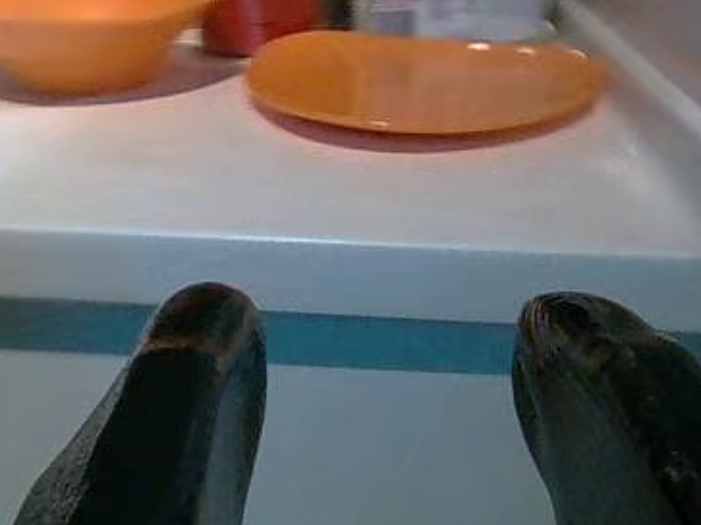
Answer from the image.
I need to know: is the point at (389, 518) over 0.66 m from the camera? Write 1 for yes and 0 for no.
0
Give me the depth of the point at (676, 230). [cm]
31.6 cm.
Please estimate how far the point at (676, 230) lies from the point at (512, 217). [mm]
64 mm.
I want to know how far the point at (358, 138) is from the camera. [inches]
16.4 in.
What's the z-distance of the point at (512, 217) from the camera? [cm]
32.9 cm.
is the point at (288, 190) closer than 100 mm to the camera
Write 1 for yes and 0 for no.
0
